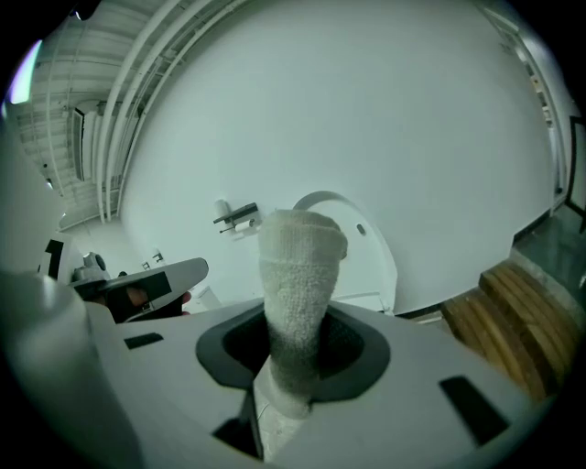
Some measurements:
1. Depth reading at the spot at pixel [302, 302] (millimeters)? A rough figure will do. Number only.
67
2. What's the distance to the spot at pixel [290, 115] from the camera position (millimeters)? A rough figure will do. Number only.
555
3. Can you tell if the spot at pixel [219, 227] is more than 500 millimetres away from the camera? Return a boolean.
True
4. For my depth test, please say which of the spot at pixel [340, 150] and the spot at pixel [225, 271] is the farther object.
spot at pixel [225, 271]
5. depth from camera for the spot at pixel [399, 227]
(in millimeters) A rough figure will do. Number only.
579
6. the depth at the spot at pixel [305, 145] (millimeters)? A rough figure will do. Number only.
589
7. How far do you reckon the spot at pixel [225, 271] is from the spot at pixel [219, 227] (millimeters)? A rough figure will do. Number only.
383
